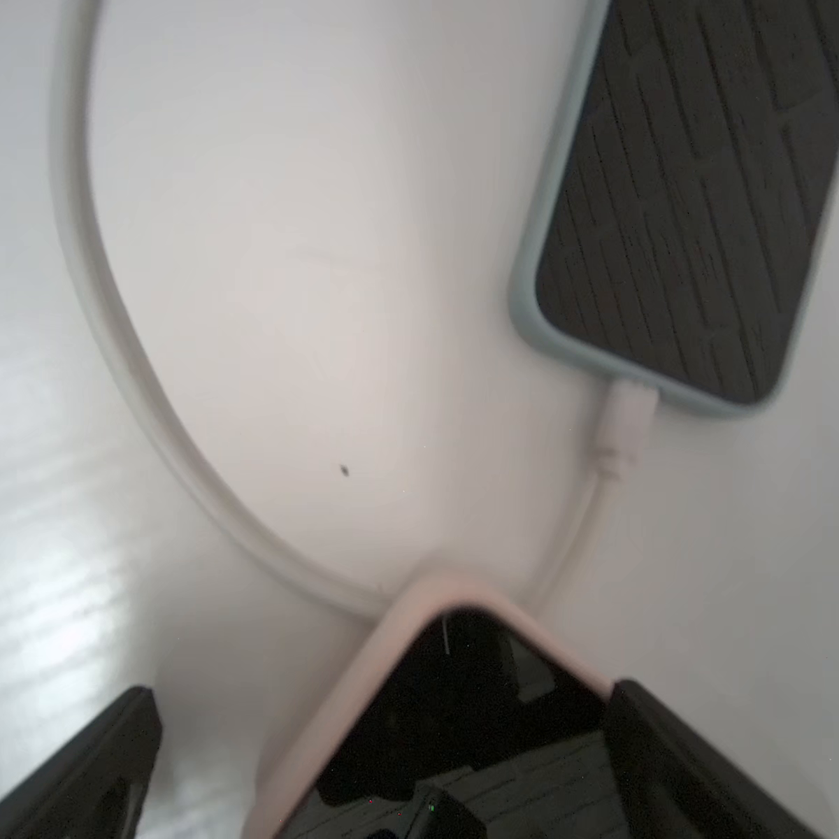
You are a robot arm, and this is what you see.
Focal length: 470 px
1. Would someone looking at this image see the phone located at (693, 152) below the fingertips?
no
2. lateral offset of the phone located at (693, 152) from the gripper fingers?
right 6.9 cm
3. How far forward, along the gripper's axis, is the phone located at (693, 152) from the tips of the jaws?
5.9 cm
